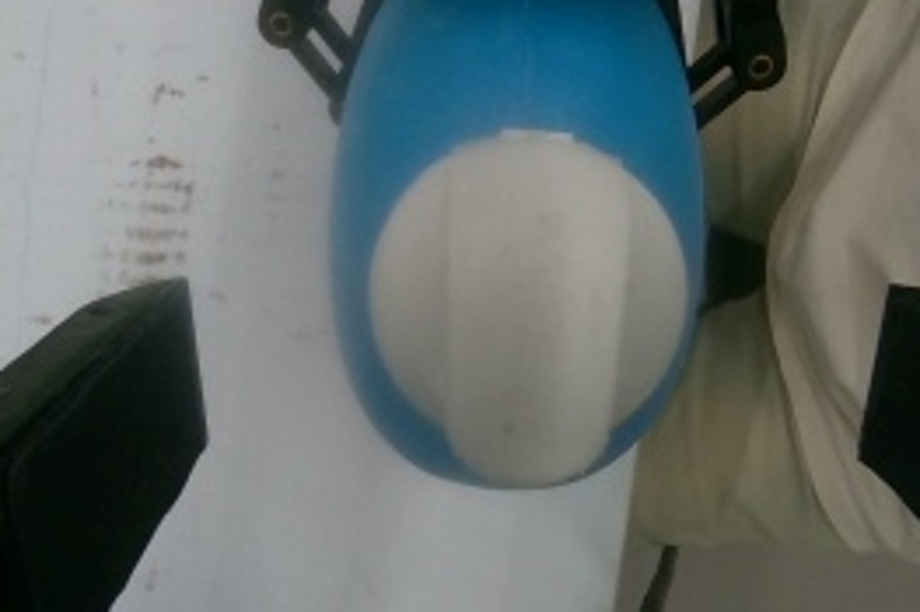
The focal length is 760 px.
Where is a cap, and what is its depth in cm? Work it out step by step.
Position in the image: (526, 316)
Edge pixels: (428, 417), (624, 167)
Size in pixels = sqrt((624 - 428)^2 + (417 - 167)^2) = 318 px
True size ≈ 2.9 cm
Distance from the camera = focal length * true size / size in pixels = 760 * 2.9 / 318 = 6.9 cm
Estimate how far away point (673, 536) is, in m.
0.543
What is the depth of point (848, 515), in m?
0.482
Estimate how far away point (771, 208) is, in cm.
52.5
